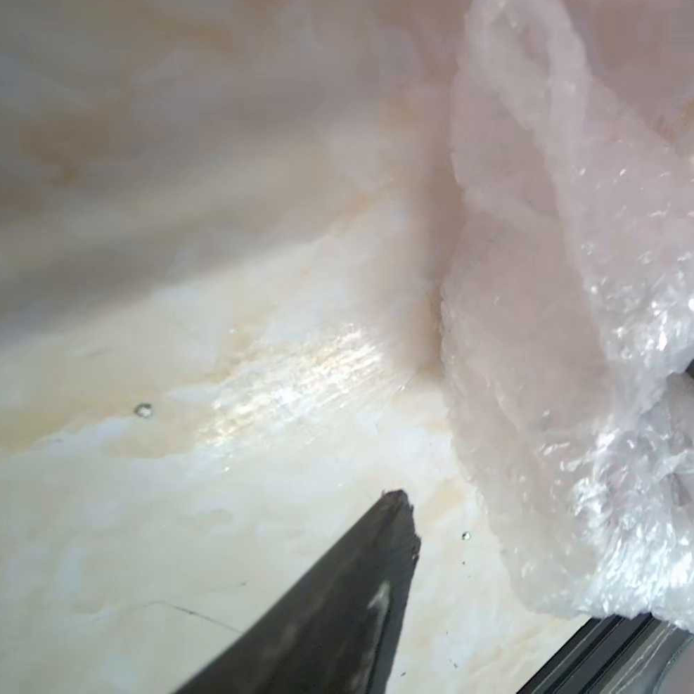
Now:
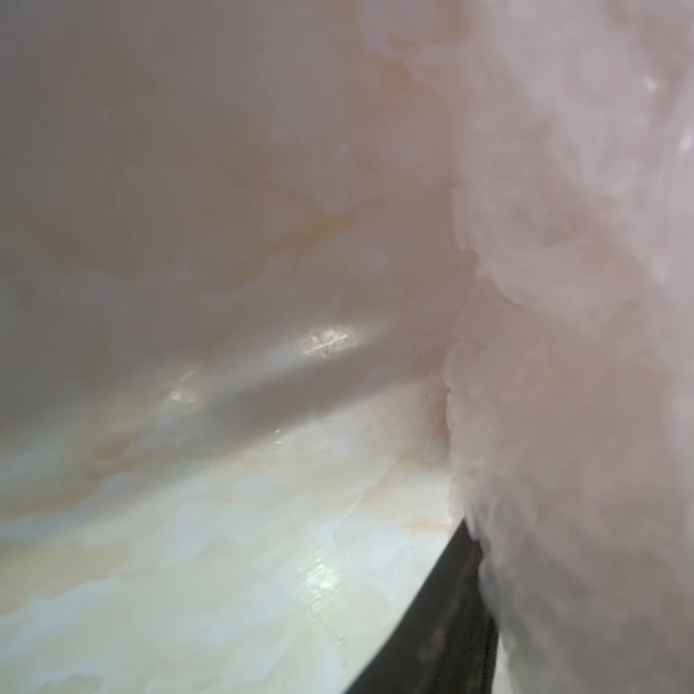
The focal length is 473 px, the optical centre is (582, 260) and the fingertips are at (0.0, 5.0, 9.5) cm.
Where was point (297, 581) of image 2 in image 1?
[354, 459]
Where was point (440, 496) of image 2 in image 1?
[446, 400]
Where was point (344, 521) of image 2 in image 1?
[382, 415]
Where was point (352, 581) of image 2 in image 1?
[390, 464]
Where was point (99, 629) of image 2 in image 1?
[234, 473]
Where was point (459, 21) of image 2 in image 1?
[435, 71]
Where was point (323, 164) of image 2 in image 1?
[361, 161]
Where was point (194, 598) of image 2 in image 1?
[289, 459]
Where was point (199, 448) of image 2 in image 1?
[290, 347]
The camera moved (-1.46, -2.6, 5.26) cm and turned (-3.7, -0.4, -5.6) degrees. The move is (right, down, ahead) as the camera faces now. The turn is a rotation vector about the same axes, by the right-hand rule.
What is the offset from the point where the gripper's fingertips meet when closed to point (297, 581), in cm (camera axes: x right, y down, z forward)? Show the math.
Match in image 1: (354, 459)
Lens distortion: small
Corrected for the turn = (354, 459) rotated by (3.7, 0.4, 5.6) degrees = (347, 401)
Shift in y = 401 - 581 = -180 px
Pixels from centre = 401 - 260 = 141 px
Depth = (focal length · move down - pixels from centre · move ahead) / shift = (473 · (-2.6) - 141 · 5.26) / (-180) = (-1229.8 - 741.66) / (-180) = -1971.46 / (-180) = 11.0 cm
Right of the camera ≈ -6.7 cm
Down from the camera ≈ 7.0 cm
Offset = (right, down, depth) - fingertips = (-6.7, 7.0, 11.0) - (0.0, 5.0, 9.5) = (-6.7, 2.0, 1.5) cm
Between the fingers? no
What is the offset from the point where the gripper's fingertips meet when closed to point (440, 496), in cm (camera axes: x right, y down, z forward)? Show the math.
Match in image 1: (446, 400)
Lens distortion: small
Corrected for the turn = (446, 400) rotated by (3.7, 0.4, 5.6) degrees = (440, 354)
Shift in y = 354 - 496 = -142 px
Pixels from centre = 354 - 260 = 94 px
Depth = (focal length · move down - pixels from centre · move ahead) / shift = (473 · (-2.6) - 94 · 5.26) / (-142) = (-1229.8 - 494.44) / (-142) = -1724.24 / (-142) = 12.1 cm
Right of the camera ≈ -3.7 cm
Down from the camera ≈ 5.7 cm
Offset = (right, down, depth) - fingertips = (-3.7, 5.7, 12.1) - (0.0, 5.0, 9.5) = (-3.7, 0.7, 2.6) cm
Between the fingers? no
